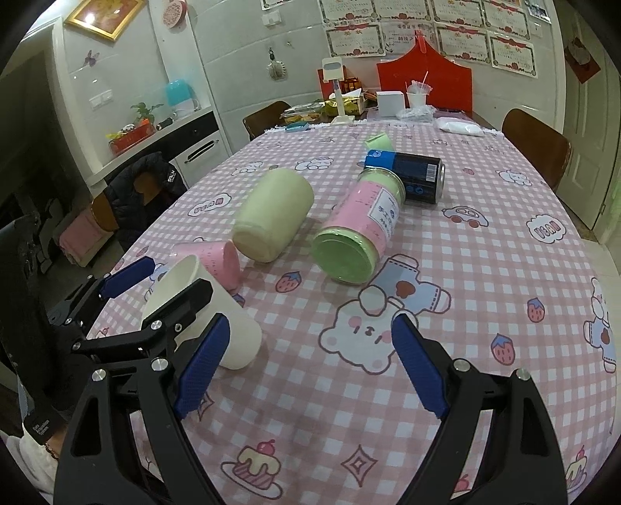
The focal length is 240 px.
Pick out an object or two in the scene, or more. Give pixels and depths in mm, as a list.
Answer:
- cup [203, 314]: 144 mm

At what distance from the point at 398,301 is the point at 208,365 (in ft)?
0.592

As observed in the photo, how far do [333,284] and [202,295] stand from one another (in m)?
0.142

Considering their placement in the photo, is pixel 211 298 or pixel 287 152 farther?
pixel 287 152

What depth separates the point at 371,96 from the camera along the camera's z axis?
0.867m

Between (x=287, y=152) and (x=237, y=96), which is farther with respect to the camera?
(x=237, y=96)

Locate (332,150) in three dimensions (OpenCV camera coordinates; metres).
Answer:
(0.053, -0.243, 0.529)

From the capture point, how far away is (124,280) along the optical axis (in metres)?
0.162

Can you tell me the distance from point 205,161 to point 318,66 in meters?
0.900

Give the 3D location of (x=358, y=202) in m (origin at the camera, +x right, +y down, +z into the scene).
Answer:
(0.047, -0.050, 0.227)

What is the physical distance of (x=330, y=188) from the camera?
1.284ft

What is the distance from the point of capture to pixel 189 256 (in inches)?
6.46

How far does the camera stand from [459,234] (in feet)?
0.846

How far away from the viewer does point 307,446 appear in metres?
0.137

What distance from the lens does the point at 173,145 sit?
1118mm

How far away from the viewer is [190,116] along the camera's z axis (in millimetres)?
1174

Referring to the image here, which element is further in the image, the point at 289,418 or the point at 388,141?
the point at 388,141
